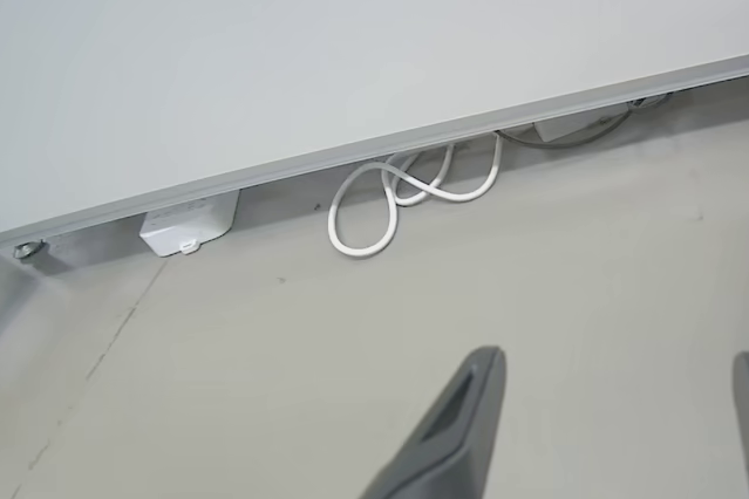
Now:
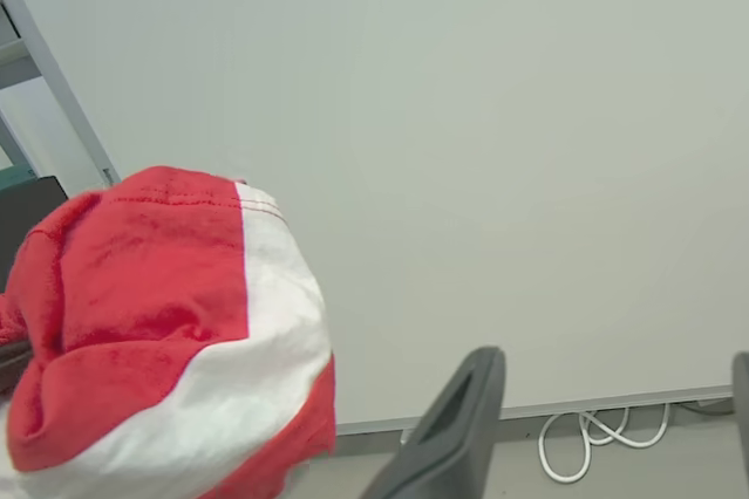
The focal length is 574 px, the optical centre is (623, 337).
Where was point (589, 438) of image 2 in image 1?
[395, 198]
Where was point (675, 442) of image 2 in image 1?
[511, 190]
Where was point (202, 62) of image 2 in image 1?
out of view
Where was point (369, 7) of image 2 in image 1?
out of view
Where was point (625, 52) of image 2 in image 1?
out of view
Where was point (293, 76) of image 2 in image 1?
out of view
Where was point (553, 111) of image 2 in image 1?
out of view
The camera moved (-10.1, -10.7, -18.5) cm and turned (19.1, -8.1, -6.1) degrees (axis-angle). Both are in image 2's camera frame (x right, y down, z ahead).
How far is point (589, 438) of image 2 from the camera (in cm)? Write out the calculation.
Match in image 1: (395, 198)
Lens distortion: small
Without the rotation = (395, 198) rotated by (-19.1, 8.1, 6.1) degrees = (495, 376)
Shift in x = 495 - 589 = -94 px
Pixels from centre = 495 - 623 = -128 px
Depth = (focal length × move right - pixels from centre × move ahead) / shift = (574 × (-10.1) - (-128) × (-18.5)) / (-94) = (-5797.4 - 2368) / (-94) = -8165.4 / (-94) = 86.9 cm
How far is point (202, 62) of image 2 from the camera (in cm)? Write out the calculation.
Match in image 1: out of view, so can't triangulate
Depth by eye ≈ 62.0 cm
